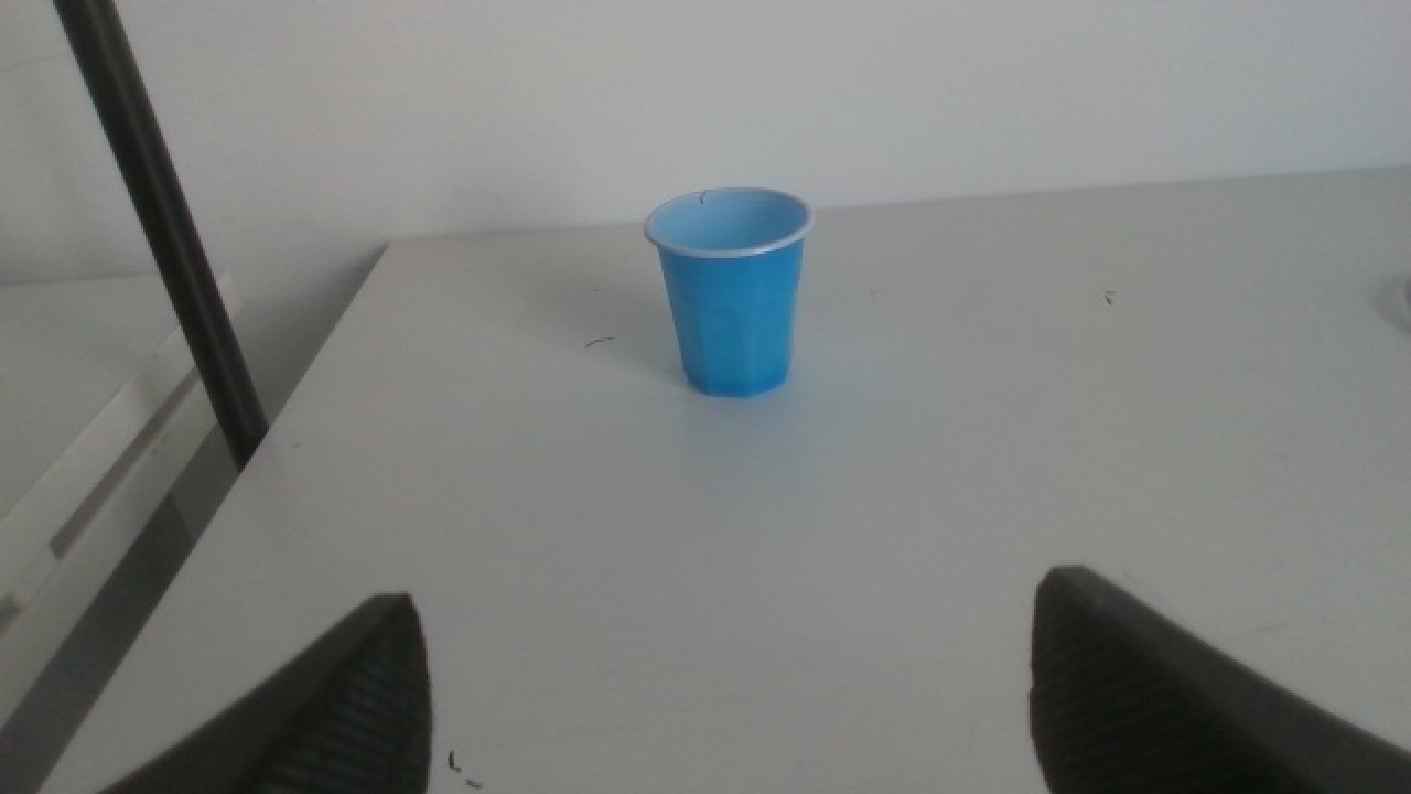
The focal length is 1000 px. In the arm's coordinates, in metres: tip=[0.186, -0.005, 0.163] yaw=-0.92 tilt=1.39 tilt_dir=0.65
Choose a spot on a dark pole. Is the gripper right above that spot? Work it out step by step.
Dark pole: pixel (166, 232)
Spot straight below the gripper: below the image
Gap right in the image ≈ -0.223 m
Gap up in the image ≈ 0.301 m
Image right, in the arm's axes = (cos(yaw), sin(yaw)) = (cos(-0.92), sin(-0.92)) = (0.606, -0.796)
Image up, in the arm's axes = (-sin(yaw), cos(yaw)) = (0.796, 0.606)
Move = gap right × image right + gap up × image up = -0.223 × (0.606, -0.796) + 0.301 × (0.796, 0.606) = (0.104, 0.360) m
Goal = tip + move = (0.186, -0.005) + (0.104, 0.360) = (0.290, 0.355) m
Distance to move = √(0.104² + 0.360²) = 0.375 m
Lined up (within 0.02 m)? 0.375 ≥ 0.02, so no
